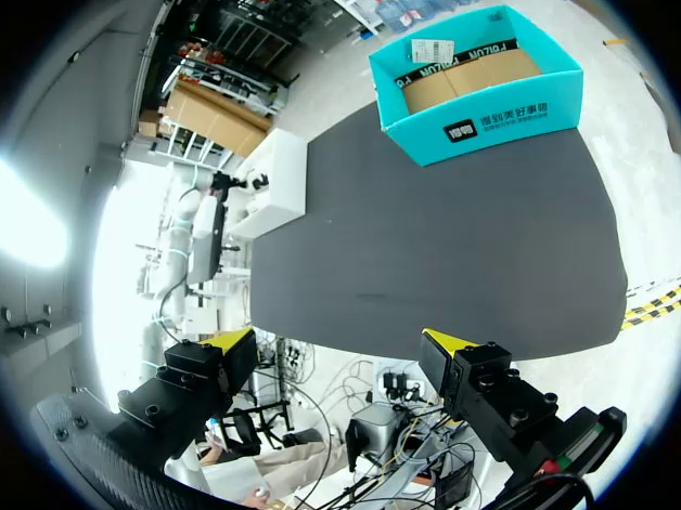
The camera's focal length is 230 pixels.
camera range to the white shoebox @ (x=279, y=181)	67.1 cm
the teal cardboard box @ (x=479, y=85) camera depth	35.2 cm
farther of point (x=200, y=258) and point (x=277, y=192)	point (x=200, y=258)
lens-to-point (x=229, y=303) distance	319.6 cm
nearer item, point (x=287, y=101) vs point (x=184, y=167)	point (x=184, y=167)
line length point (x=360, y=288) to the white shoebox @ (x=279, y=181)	41.0 cm
